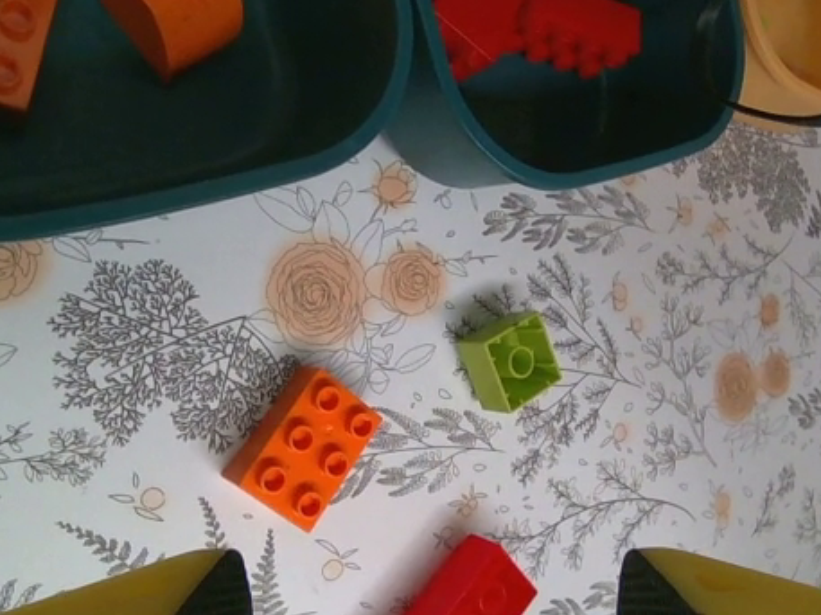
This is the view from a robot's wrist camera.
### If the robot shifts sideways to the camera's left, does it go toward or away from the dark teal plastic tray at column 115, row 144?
toward

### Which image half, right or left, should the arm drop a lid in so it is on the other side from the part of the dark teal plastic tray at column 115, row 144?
right

